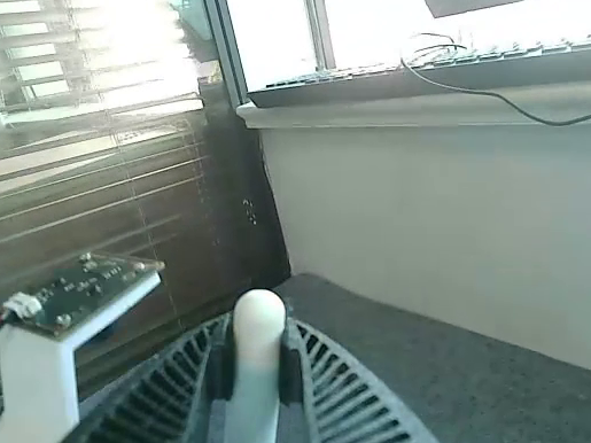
> How far off is the pen seen at x=251, y=404 from pixel x=10, y=286? (Unit: cm)
61.2 cm.
> Pixel x=411, y=371 to pixel x=93, y=87, how far? (Unit: cm)
52.1 cm.
> What distance is pixel x=93, y=87 from the camera at? (Unit: cm)
66.9 cm.
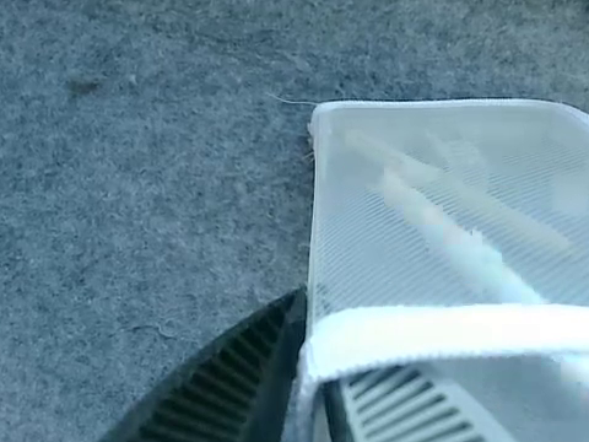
> How far off is pixel x=120, y=54 from pixel x=63, y=243? (Unit: cm)
10.7 cm.
> Pixel x=377, y=65 to pixel x=349, y=140, how far? (Unit: cm)
4.8 cm.
> What distance is pixel x=63, y=243 from the camera at? (Unit: cm)
30.8 cm.
